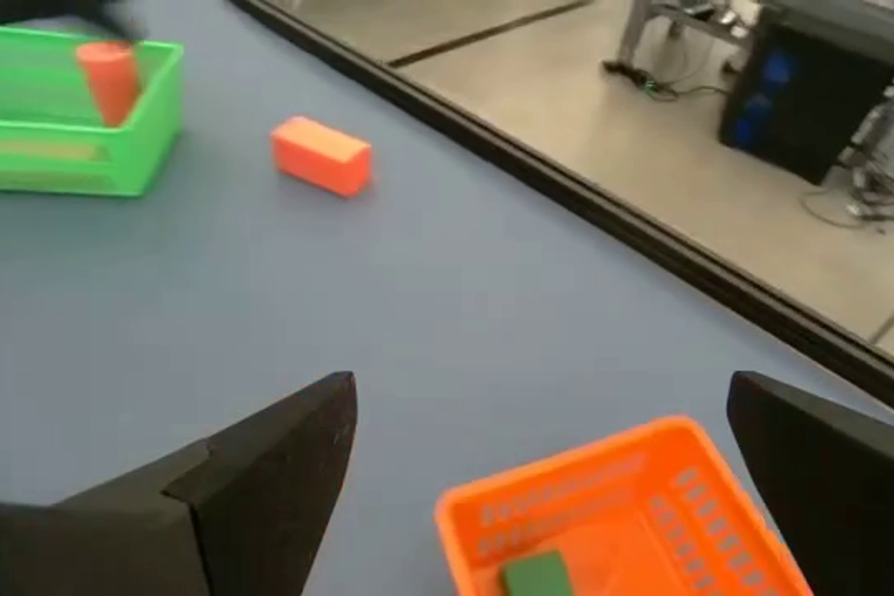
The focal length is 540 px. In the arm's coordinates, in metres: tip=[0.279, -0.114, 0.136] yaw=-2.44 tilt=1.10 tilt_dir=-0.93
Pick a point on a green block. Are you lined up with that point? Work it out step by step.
Green block: at (533, 573)
Where the gripper would land, going straight down: (476, 579)
Error right in the image ≈ 0.021 m
Error up in the image ≈ 0.000 m
Image right, in the arm's axes = (cos(yaw), sin(yaw)) = (cos(-2.44), sin(-2.44)) = (-0.764, -0.645)
Image up, in the arm's axes = (-sin(yaw), cos(yaw)) = (0.645, -0.764)
Move = error right × image right + error up × image up = 0.021 × (-0.764, -0.645) + 0.000 × (0.645, -0.764) = (-0.016, -0.014) m
New position = tip + move = (0.279, -0.114) + (-0.016, -0.014) = (0.263, -0.128) m
Length of the move = √((-0.016)² + (-0.014)²) = 0.021 m
Lined up (within 0.02 m)? 0.021 ≥ 0.02, so no
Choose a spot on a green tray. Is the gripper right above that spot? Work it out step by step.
Green tray: at (37, 146)
Where the gripper would land, going straight down: (476, 579)
Error right in the image ≈ -0.258 m
Error up in the image ≈ 0.202 m
Image right, in the arm's axes = (cos(yaw), sin(yaw)) = (cos(-2.44), sin(-2.44)) = (-0.764, -0.645)
Image up, in the arm's axes = (-sin(yaw), cos(yaw)) = (0.645, -0.764)
Move = error right × image right + error up × image up = -0.258 × (-0.764, -0.645) + 0.202 × (0.645, -0.764) = (0.327, 0.012) m
New position = tip + move = (0.279, -0.114) + (0.327, 0.012) = (0.606, -0.102) m
Length of the move = √(0.327² + 0.012²) = 0.327 m
Lined up (within 0.02 m)? 0.327 ≥ 0.02, so no
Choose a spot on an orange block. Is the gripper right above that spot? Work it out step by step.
Orange block: at (320, 156)
Where the gripper would land, going straight down: (476, 579)
Error right in the image ≈ -0.111 m
Error up in the image ≈ 0.244 m
Image right, in the arm's axes = (cos(yaw), sin(yaw)) = (cos(-2.44), sin(-2.44)) = (-0.764, -0.645)
Image up, in the arm's axes = (-sin(yaw), cos(yaw)) = (0.645, -0.764)
Move = error right × image right + error up × image up = -0.111 × (-0.764, -0.645) + 0.244 × (0.645, -0.764) = (0.242, -0.115) m
New position = tip + move = (0.279, -0.114) + (0.242, -0.115) = (0.521, -0.229) m
Length of the move = √(0.242² + (-0.115)²) = 0.268 m
Lined up (within 0.02 m)? 0.268 ≥ 0.02, so no
